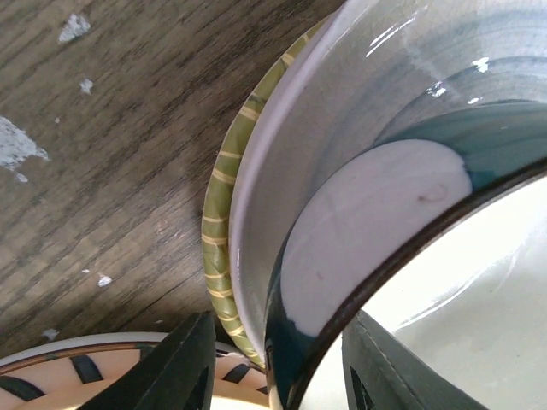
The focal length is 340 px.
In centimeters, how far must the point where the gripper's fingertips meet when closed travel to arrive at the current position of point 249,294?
1.5

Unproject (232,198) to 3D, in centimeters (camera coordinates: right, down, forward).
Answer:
(-1.3, -0.3, 10.0)

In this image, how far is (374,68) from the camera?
9.0 centimetres

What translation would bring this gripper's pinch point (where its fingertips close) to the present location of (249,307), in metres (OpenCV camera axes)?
(-0.009, -0.004, 0.010)

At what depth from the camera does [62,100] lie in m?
0.11

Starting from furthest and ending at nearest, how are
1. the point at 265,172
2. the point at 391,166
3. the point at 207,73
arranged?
the point at 207,73 → the point at 265,172 → the point at 391,166

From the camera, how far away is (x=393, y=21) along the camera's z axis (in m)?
0.08

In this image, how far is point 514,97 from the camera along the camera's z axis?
0.11 meters

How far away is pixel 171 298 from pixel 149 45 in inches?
3.91

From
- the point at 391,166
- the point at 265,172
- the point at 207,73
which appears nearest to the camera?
the point at 391,166

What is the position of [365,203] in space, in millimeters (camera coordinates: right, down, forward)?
(17, -1, 63)

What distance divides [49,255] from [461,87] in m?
0.16

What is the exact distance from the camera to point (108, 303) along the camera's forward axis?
13.8cm

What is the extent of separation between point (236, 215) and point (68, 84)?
0.232 ft

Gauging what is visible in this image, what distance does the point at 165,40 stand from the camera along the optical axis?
0.11m

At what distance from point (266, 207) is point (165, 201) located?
5.1 centimetres

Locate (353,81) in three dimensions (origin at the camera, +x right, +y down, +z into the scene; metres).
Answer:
(0.021, -0.034, 0.090)

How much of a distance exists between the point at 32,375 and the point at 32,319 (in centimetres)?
2.3

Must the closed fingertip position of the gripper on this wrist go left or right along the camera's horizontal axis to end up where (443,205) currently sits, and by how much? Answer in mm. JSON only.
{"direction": "right", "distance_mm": 24}

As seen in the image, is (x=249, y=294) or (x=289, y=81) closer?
(x=289, y=81)

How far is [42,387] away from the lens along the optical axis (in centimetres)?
12.0

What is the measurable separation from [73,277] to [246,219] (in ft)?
0.28

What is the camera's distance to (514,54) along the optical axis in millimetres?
104

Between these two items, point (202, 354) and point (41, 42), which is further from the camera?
point (41, 42)

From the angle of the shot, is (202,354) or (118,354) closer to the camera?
(202,354)

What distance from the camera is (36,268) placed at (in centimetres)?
12.5

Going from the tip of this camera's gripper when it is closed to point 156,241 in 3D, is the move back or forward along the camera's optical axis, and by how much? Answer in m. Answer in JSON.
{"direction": "forward", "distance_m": 0.038}
